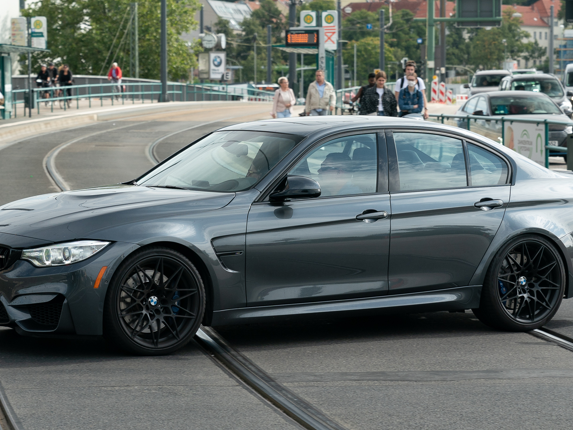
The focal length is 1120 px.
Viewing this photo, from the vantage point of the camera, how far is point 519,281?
308 inches

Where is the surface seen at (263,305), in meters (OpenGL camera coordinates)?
(-0.14, -0.56, -6.97)

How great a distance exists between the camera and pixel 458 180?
25.3 ft

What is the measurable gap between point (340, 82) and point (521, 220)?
57.7 meters

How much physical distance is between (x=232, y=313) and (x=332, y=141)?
4.44 feet

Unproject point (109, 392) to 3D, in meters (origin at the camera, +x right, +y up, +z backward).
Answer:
(-0.93, -0.93, -5.87)

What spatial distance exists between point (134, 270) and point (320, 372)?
1.24 meters

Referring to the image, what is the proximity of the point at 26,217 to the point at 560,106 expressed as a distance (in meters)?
21.8

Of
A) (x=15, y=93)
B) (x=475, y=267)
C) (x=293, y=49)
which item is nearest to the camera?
(x=475, y=267)

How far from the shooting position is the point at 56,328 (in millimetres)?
6462

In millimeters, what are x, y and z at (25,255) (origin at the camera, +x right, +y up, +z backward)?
(-1506, -233, -6440)

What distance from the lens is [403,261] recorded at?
7.35 metres

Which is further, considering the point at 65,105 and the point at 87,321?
the point at 65,105

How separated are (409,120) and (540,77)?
2450cm

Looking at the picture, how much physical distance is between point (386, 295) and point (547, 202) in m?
1.45

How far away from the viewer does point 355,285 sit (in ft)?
23.6

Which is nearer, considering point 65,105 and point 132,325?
point 132,325

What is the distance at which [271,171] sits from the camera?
713 centimetres

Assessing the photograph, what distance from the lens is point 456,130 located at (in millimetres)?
7889

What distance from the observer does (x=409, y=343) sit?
737 cm

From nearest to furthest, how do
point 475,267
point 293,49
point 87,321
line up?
point 87,321 → point 475,267 → point 293,49

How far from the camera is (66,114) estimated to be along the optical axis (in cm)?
4373

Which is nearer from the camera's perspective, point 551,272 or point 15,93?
point 551,272
